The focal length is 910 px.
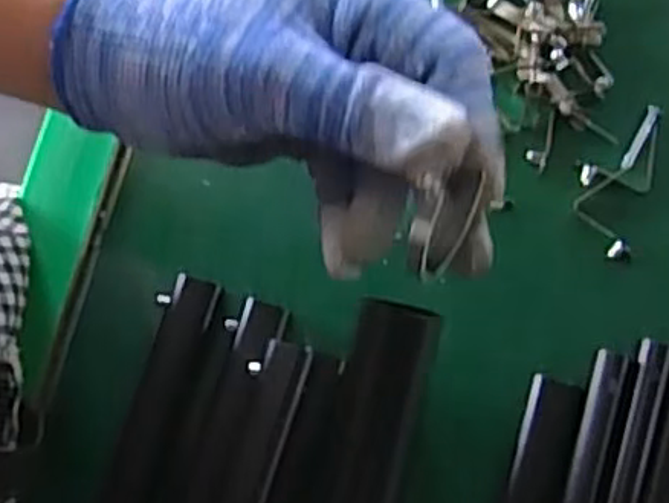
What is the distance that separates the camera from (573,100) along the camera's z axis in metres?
0.452

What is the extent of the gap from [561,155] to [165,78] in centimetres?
25.4

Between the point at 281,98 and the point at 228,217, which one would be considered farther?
the point at 228,217

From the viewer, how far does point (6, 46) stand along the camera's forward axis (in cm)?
30.2

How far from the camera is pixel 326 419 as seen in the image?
0.415 meters

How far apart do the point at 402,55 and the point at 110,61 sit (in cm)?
8.8

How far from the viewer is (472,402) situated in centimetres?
43.4

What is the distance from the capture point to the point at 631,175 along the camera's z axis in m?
0.446

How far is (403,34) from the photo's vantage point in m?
0.265

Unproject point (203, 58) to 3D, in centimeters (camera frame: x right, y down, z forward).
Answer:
(-3.7, -5.5, 25.8)

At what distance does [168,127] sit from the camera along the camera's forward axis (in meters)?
0.275

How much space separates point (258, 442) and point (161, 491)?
57 mm

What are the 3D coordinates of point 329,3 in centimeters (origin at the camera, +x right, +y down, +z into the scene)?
(-0.2, -7.3, 26.7)

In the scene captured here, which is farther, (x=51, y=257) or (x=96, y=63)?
(x=51, y=257)

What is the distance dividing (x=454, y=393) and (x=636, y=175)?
139 mm

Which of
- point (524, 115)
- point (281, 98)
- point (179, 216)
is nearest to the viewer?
point (281, 98)

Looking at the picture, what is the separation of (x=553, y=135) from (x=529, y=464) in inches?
6.45

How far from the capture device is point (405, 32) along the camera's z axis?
265mm

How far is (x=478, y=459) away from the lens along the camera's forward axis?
429 mm

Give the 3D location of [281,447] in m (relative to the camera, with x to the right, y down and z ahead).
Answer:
(-0.024, 0.090, 0.416)

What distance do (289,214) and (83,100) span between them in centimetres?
34.3

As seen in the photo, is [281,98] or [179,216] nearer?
[281,98]

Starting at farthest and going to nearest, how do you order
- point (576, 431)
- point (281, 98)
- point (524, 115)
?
1. point (524, 115)
2. point (576, 431)
3. point (281, 98)
